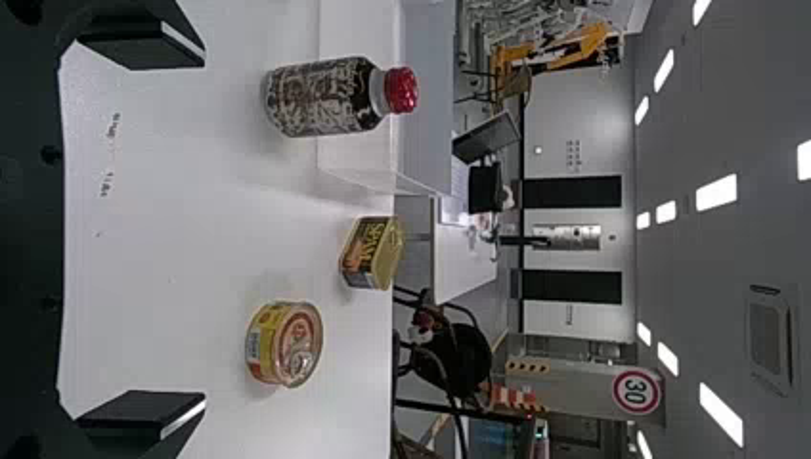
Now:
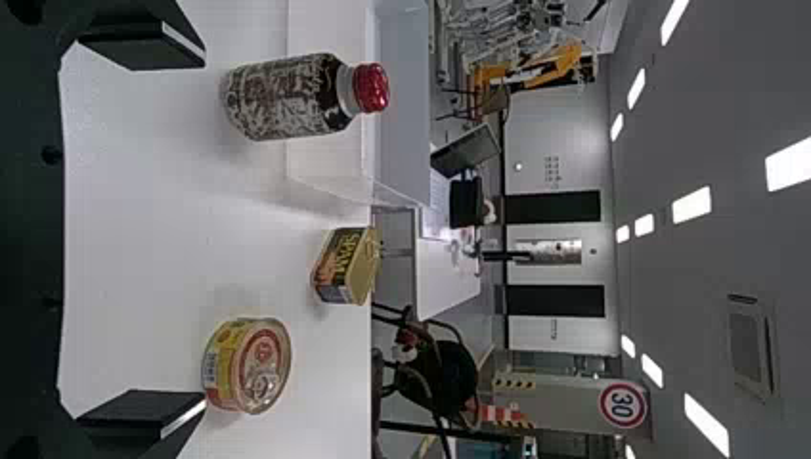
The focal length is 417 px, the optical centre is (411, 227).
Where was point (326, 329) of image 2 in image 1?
[353, 313]
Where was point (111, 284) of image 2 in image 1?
[173, 270]
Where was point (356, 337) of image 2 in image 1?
[380, 321]
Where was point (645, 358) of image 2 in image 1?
[661, 346]
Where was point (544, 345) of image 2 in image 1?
[558, 330]
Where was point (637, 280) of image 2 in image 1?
[656, 267]
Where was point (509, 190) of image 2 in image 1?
[528, 174]
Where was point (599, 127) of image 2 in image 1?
[623, 110]
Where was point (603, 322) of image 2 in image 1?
[619, 308]
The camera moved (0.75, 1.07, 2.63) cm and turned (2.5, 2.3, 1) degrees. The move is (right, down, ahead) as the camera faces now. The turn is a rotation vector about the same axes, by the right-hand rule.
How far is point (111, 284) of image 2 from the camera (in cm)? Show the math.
In image 1: (173, 270)
Lens distortion: small
Without the rotation = (173, 270) rotated by (-2.5, -2.3, -1) degrees = (150, 294)
Shift in x = 150 - 111 = 39 px
Pixels from centre = 150 - 411 = -261 px
Depth = (focal length × move right - pixels from centre × move ahead) / shift = (417 × 0.75 - (-261) × 2.63) / 39 = (312.75 - (-686.43)) / 39 = 999.18 / 39 = 25.6 cm
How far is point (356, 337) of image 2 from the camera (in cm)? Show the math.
In image 1: (380, 321)
Lens distortion: small
Without the rotation = (380, 321) rotated by (-2.5, -2.3, -1) degrees = (365, 341)
Shift in x = 365 - 356 = 9 px, too small to triangulate
Estimated depth ≈ 59.0 cm
